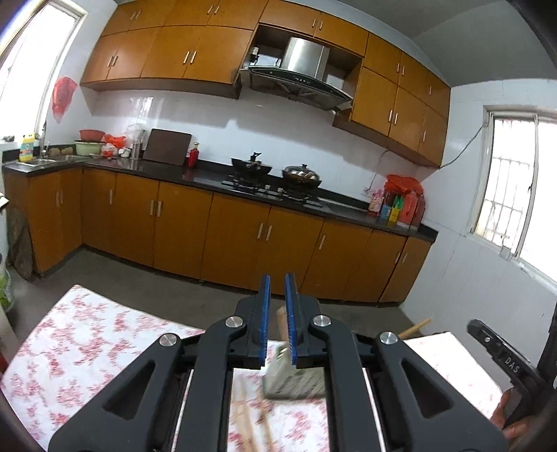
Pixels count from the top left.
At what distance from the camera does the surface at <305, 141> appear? 1.818m.
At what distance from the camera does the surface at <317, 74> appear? 1.361m.
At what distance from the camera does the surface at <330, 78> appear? 1.648m.
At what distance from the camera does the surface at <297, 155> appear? 1.847m.
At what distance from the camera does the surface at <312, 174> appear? 1.564m.
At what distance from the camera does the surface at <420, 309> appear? 1.591m.
